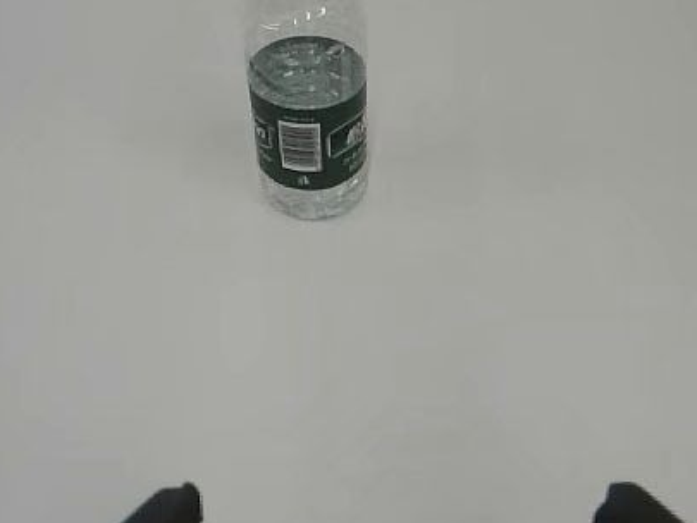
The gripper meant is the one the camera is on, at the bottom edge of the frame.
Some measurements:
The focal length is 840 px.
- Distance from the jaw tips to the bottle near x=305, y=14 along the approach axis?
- 32cm
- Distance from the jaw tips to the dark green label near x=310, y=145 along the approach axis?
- 33cm
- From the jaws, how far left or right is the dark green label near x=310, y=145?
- left: 4cm
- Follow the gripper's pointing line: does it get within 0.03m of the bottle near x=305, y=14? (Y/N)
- N
